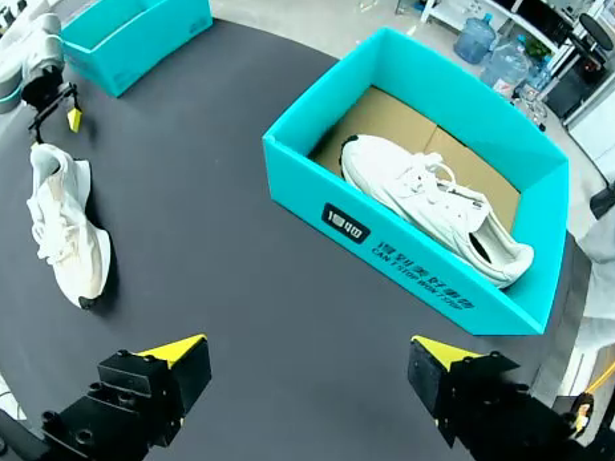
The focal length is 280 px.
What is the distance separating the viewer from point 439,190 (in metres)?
0.300

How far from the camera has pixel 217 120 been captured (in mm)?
429

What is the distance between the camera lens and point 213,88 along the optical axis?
0.453 meters

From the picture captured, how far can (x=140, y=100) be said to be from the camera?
442mm

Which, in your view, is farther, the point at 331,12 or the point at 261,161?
the point at 331,12

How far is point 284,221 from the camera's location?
0.380 metres

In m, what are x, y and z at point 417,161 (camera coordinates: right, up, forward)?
(0.137, 0.087, 0.322)

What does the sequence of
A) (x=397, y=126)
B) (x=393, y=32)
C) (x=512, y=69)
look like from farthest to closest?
(x=512, y=69)
(x=397, y=126)
(x=393, y=32)

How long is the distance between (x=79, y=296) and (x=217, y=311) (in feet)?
0.659

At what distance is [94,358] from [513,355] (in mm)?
663

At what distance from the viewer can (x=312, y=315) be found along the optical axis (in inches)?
13.55

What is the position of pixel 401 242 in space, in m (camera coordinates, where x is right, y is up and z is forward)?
(0.092, -0.011, 0.262)

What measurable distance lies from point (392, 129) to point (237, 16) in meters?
2.170

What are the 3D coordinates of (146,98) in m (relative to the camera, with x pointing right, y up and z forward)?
(-0.319, 0.263, 0.444)

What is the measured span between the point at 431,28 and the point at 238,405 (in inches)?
110.29

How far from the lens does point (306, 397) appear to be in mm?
310

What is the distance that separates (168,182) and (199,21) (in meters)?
0.431

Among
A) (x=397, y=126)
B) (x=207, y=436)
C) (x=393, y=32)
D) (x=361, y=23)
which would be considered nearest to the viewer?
(x=207, y=436)

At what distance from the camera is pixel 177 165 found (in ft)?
1.310

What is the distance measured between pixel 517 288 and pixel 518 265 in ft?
0.239

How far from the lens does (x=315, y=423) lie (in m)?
0.300

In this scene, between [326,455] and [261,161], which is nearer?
[326,455]

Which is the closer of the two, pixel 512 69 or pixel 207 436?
pixel 207 436
